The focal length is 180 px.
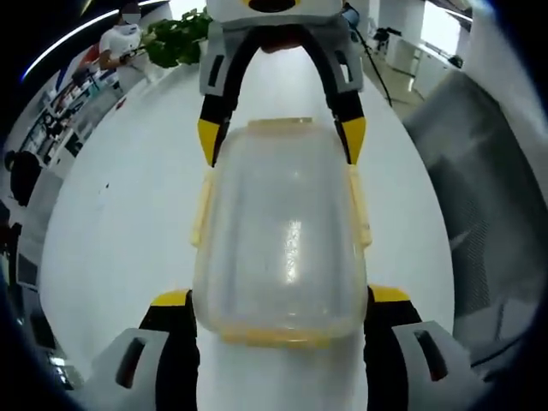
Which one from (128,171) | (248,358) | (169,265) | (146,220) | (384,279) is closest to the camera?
(248,358)

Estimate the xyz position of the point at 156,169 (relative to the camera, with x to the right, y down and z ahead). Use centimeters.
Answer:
(-20.4, -6.1, 24.9)

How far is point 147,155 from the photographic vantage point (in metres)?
0.272

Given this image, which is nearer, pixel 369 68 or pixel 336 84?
pixel 336 84

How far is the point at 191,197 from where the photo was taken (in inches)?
8.47

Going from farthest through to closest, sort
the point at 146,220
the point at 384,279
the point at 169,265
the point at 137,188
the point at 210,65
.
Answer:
the point at 137,188 → the point at 146,220 → the point at 169,265 → the point at 384,279 → the point at 210,65

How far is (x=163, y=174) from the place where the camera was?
0.793 feet

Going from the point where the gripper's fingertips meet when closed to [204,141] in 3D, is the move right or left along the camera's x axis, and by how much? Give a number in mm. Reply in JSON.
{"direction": "left", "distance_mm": 64}

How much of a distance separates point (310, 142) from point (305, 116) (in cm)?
11.6

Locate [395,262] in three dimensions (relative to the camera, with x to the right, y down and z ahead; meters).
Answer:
(0.124, 0.060, 0.158)

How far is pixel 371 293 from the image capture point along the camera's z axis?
9.9cm

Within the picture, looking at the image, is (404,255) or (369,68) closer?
(404,255)

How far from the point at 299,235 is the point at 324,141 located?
0.108m

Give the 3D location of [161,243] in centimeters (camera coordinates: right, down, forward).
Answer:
(-14.5, 4.6, 18.8)

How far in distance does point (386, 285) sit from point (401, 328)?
114mm

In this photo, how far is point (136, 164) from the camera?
0.266 m

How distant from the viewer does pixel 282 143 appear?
7.40 inches

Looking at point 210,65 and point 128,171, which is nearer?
point 210,65

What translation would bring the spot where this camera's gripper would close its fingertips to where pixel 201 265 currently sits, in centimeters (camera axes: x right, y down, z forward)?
(-6.1, -0.1, 1.1)

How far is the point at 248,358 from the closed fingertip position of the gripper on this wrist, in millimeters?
98

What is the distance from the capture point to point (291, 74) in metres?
0.367

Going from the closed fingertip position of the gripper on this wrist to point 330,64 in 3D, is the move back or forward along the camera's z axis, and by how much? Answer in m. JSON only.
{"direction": "back", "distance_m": 0.025}

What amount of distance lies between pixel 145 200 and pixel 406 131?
0.453 metres

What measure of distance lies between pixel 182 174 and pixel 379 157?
0.283m

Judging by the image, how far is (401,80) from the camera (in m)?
2.029

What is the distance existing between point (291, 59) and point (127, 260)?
0.644m

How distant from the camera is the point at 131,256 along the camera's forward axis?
18.2cm
